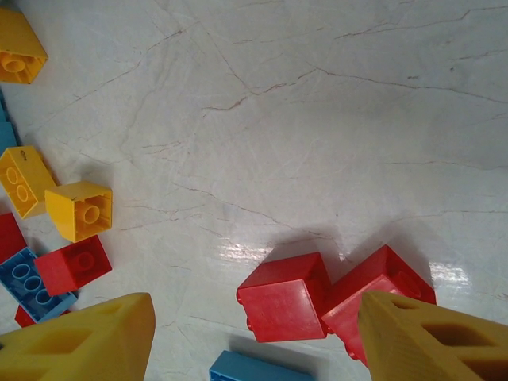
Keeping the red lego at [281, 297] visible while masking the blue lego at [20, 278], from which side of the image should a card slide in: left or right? left
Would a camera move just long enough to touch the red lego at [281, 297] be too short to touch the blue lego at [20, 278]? yes
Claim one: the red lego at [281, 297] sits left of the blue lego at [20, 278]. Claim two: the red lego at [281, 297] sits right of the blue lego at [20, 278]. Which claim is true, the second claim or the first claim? the second claim
